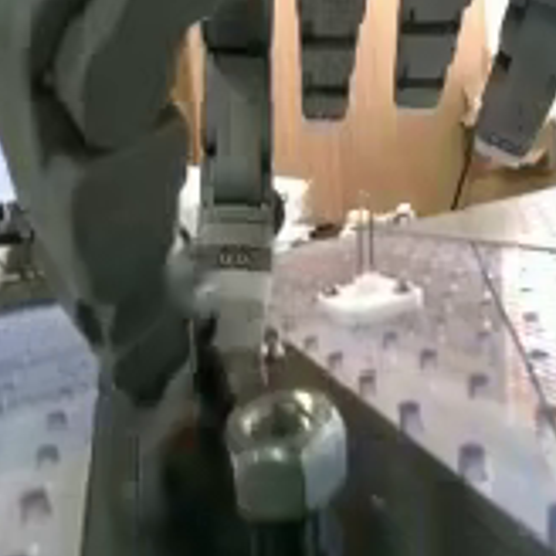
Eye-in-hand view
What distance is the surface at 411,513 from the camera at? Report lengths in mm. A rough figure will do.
82 mm

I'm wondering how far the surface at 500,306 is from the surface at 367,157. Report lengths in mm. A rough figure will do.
2839 mm

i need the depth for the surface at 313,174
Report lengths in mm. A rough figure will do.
2737 mm

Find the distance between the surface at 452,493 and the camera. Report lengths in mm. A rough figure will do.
85 mm

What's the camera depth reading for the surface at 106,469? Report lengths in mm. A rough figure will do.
114 mm

